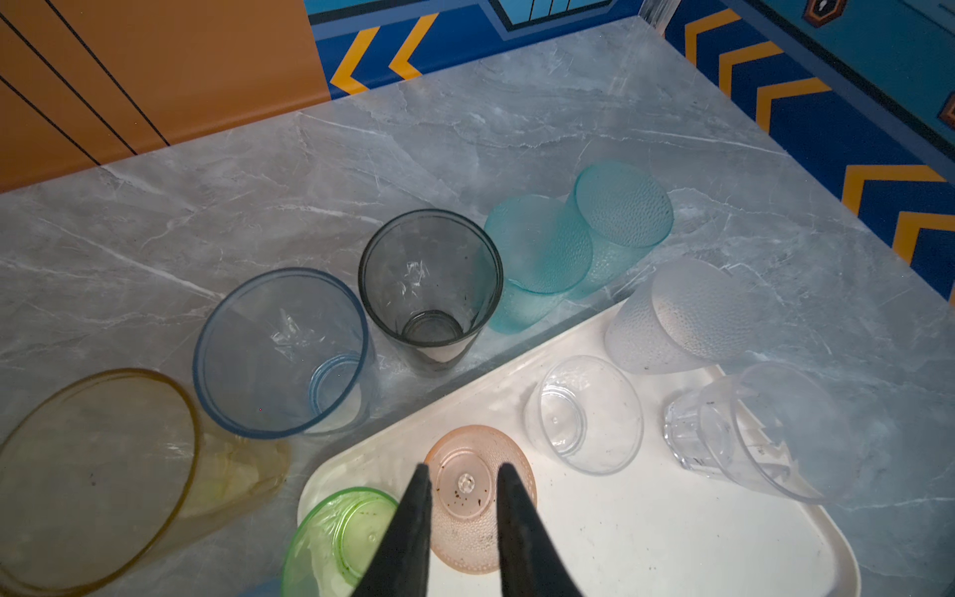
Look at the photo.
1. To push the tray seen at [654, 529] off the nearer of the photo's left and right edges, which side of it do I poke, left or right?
Left
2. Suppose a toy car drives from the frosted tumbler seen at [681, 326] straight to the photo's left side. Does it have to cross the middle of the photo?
Yes
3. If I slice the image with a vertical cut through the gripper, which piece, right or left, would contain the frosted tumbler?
Right
